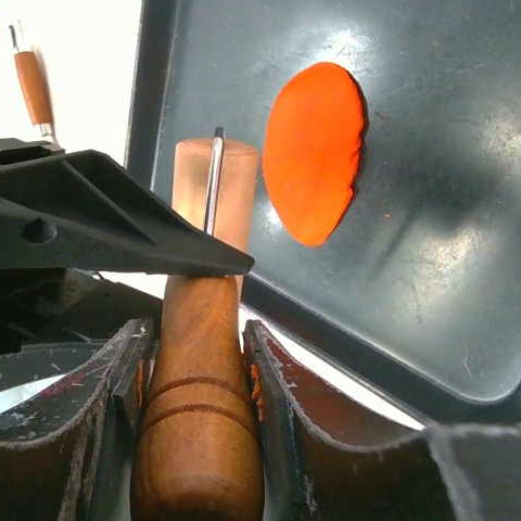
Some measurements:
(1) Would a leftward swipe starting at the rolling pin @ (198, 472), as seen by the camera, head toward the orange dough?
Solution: no
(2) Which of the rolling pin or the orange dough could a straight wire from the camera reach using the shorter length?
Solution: the rolling pin
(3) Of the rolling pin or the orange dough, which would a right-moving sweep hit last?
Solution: the orange dough
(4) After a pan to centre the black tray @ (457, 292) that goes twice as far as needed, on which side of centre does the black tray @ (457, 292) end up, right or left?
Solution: left
